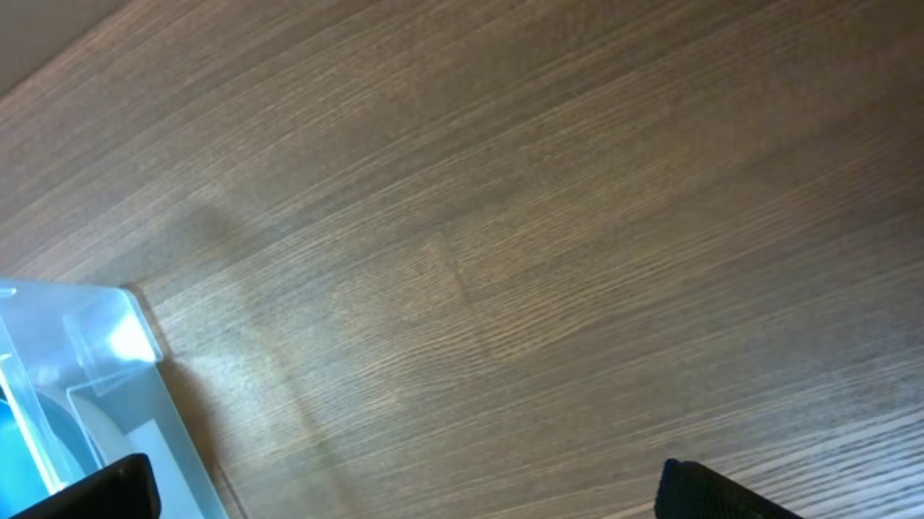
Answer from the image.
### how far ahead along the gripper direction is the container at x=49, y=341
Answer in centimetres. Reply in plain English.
The fingertips would come level with the container at x=49, y=341 after a forward move of 21.4 centimetres.

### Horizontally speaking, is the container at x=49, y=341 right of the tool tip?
No.

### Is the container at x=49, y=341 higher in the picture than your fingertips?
Yes.

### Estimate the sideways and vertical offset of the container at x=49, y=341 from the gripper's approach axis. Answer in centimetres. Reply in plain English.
Aligning the claw with the container at x=49, y=341 in gripper coordinates takes 23.8 centimetres to the left and 9.7 centimetres down.

